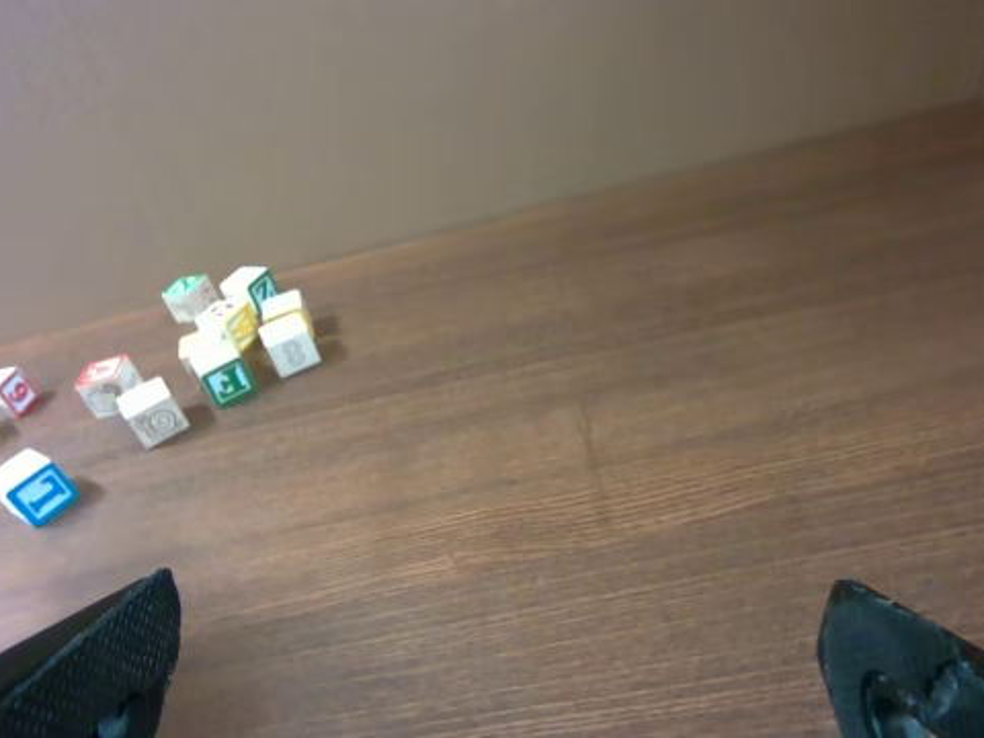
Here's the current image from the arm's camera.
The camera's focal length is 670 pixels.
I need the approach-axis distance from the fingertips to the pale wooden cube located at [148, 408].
29.8cm

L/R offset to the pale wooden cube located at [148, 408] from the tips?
22.5cm left

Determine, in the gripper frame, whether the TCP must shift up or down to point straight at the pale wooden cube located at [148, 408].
down

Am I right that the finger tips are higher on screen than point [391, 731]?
yes

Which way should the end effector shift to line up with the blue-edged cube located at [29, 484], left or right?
left

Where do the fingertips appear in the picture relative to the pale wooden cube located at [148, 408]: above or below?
below

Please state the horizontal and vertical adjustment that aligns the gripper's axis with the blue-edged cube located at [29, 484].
27.5cm left / 14.9cm down

